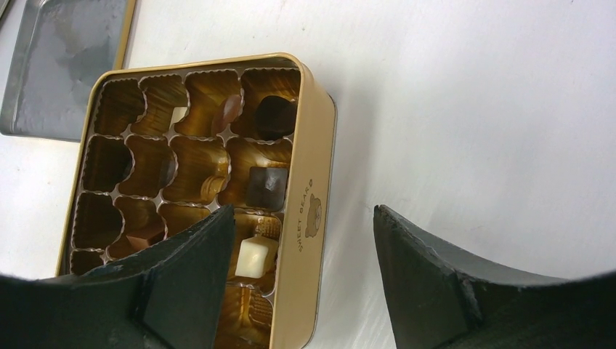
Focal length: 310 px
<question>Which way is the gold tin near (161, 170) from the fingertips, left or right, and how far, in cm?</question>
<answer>left by 10.9cm</answer>
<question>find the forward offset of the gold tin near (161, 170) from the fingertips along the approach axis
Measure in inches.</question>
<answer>2.9in</answer>
